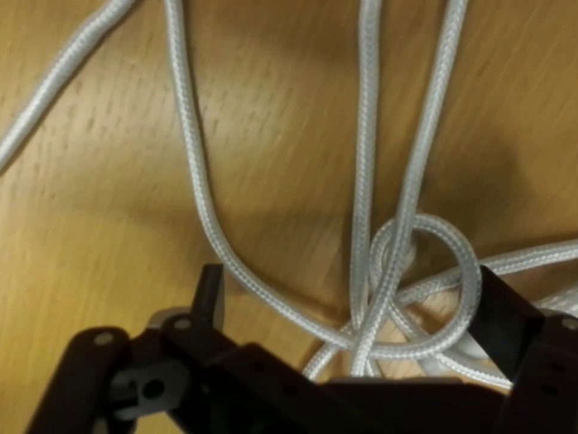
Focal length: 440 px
* **camera-to-surface at (45, 70) distance:** 14.4 cm.
* **camera-to-surface at (118, 380) distance:** 9.8 cm.
* **camera-to-surface at (255, 131) distance:** 15.4 cm.
* **camera-to-surface at (371, 236) distance:** 16.7 cm.
* **camera-to-surface at (7, 126) distance:** 15.0 cm.
* **camera-to-surface at (332, 111) distance:** 15.2 cm.
